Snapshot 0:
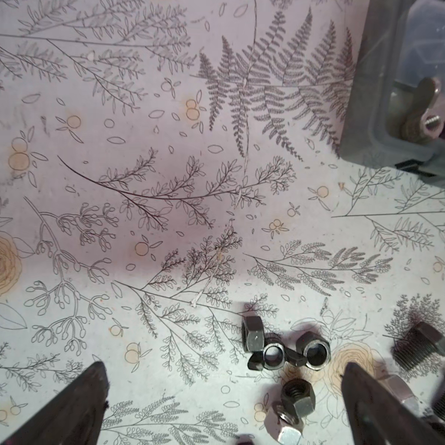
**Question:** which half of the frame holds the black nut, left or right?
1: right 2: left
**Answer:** 1

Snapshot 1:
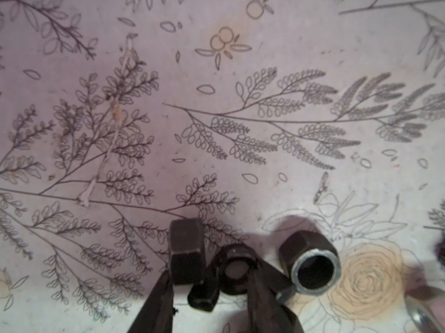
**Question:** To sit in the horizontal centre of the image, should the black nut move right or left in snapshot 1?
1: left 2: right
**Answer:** 1

